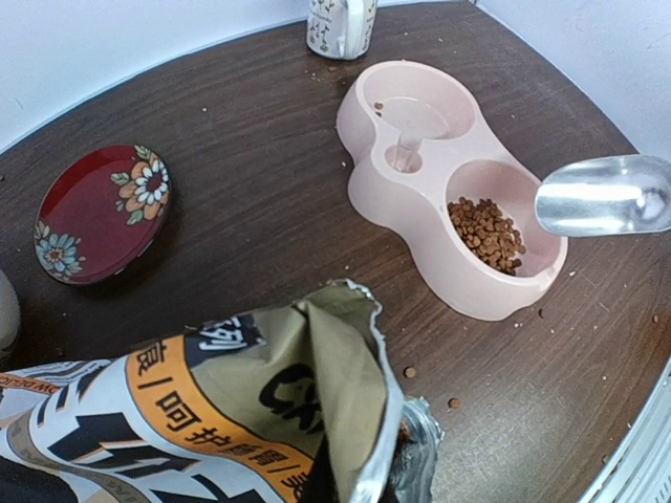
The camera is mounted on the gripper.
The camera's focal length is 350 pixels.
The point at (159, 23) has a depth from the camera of 36.2 cm.
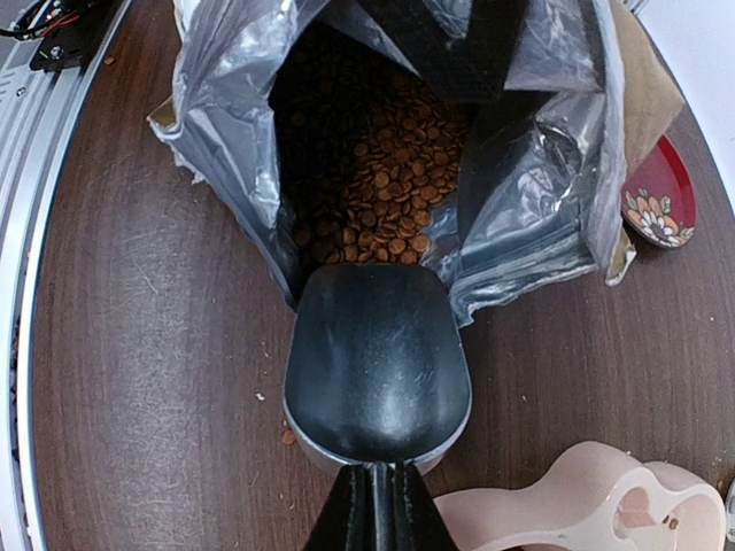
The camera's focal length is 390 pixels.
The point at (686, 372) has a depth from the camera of 26.2 cm.
